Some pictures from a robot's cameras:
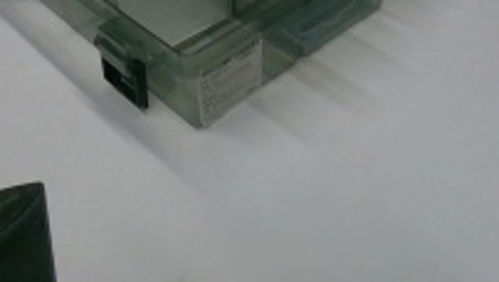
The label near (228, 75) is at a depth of 21.7 cm.
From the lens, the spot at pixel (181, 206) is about 20.4 cm away.
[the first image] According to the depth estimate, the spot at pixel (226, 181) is 21.1 cm from the camera.
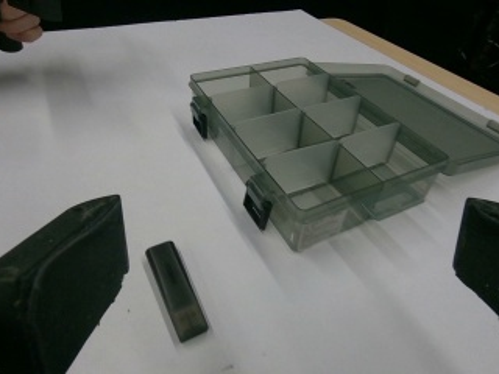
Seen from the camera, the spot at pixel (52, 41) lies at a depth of 47.1 cm.
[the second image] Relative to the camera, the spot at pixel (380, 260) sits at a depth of 22.0 cm.
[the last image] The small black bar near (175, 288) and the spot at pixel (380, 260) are 13.1 cm apart.
